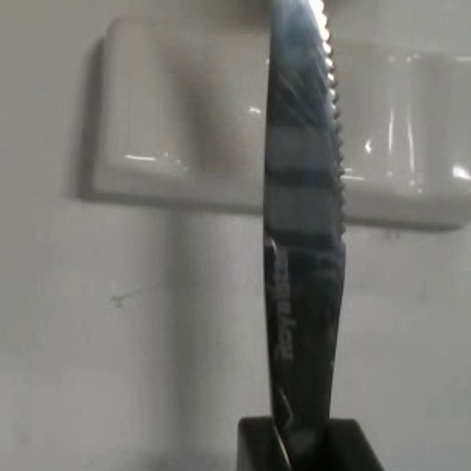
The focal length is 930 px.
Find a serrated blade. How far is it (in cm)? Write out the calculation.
Pixel: (303, 190)
Opposite edges: (263, 204), (340, 202)
Apparent span = √((340 - 263)² + (204 - 202)²) = 77 px
Actual span ≈ 1.4 cm
Distance = focal length · actual span / apparent span = 930 · 1.4 / 77 = 16.9 cm
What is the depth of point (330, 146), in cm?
17.3
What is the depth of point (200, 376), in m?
0.243
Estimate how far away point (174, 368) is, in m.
0.242
